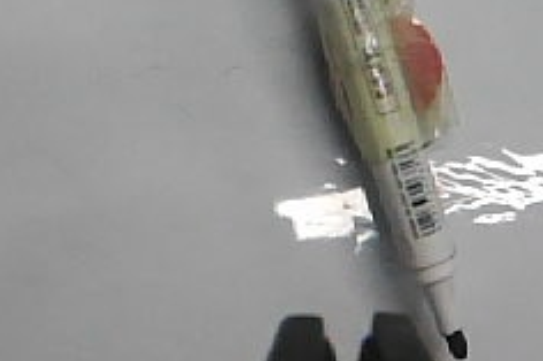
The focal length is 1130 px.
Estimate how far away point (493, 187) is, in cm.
30.8
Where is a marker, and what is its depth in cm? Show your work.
Pixel: (371, 88)
Edge pixels: (339, 108), (407, 87)
Span in the image = √((407 - 339)² + (108 - 87)²) = 71 px
Real span ≈ 1.8 cm
Depth = focal length · real span / span in the image = 1130 · 1.8 / 71 = 28.6 cm
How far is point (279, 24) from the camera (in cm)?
30.3
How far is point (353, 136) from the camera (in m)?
0.29
